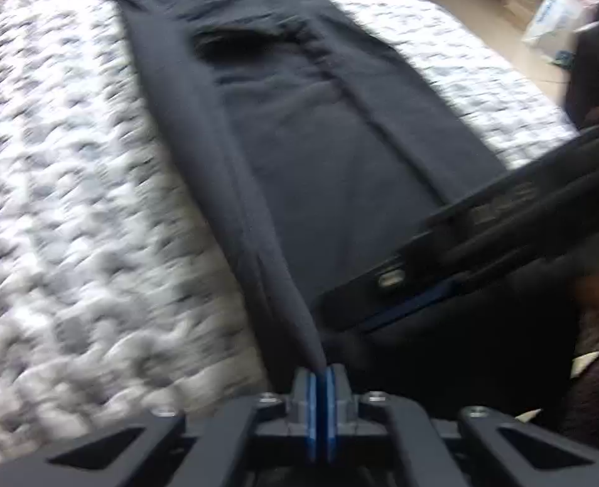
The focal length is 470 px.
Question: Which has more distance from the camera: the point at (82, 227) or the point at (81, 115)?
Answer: The point at (81, 115).

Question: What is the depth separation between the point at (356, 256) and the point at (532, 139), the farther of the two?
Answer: 13.6 cm.

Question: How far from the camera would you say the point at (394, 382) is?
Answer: 23.8 cm.

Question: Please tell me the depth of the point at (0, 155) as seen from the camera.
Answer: 26.0 cm.

